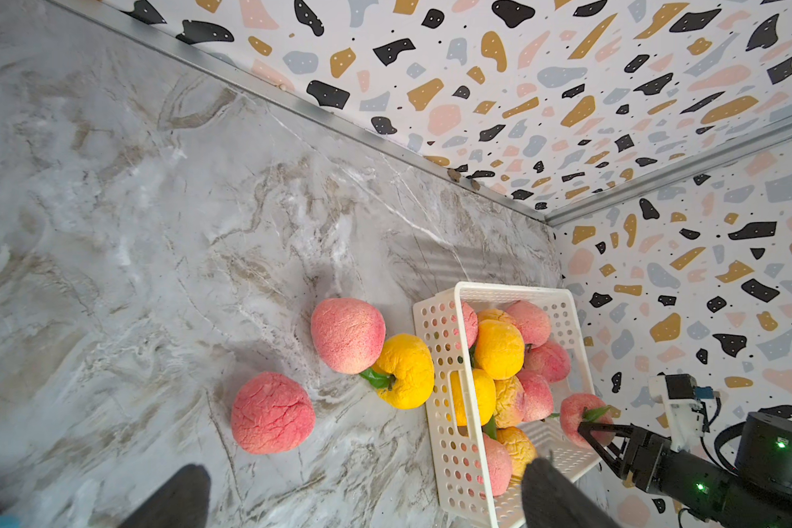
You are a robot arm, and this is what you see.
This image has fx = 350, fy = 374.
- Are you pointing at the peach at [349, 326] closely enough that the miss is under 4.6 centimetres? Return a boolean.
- false
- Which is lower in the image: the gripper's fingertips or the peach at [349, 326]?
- In the image, the gripper's fingertips appear lower than the peach at [349, 326].
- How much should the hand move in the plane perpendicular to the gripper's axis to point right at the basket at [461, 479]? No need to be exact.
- Shift it 11 centimetres to the right and 27 centimetres down.
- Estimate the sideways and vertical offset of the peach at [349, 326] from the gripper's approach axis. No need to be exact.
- Aligning the claw with the peach at [349, 326] in the gripper frame takes 2 centimetres to the left and 9 centimetres down.
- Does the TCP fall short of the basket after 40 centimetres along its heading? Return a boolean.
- false
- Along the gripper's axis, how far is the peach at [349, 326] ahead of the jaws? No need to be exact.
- 20 centimetres ahead.
